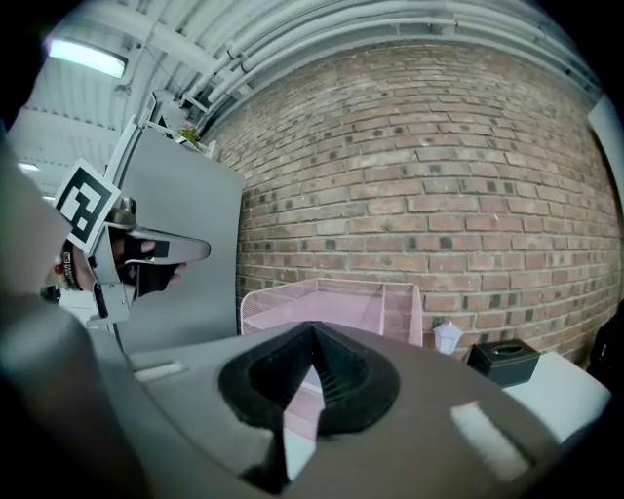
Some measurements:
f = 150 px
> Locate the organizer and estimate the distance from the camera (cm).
<332, 293>, 49.1 cm
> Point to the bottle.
I'd need a view that shows the bottle, and this one doesn't.
